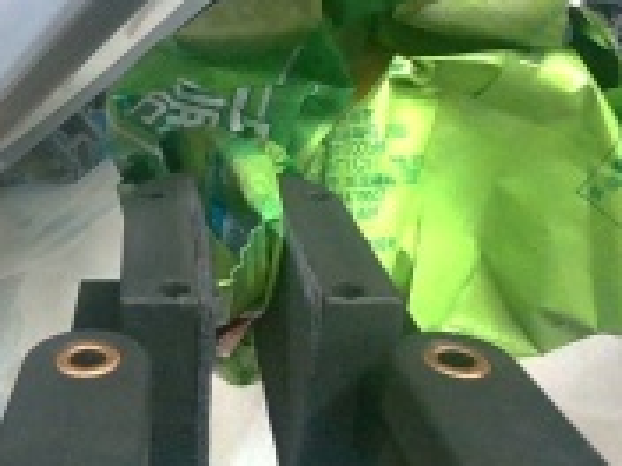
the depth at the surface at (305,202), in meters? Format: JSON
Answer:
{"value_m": 0.099}
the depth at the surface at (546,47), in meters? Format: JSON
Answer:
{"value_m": 0.136}
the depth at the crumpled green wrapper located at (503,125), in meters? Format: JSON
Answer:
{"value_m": 0.135}
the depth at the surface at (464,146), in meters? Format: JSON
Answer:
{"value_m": 0.135}
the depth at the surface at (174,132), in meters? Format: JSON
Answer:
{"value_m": 0.119}
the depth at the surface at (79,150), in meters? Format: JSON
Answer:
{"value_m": 0.211}
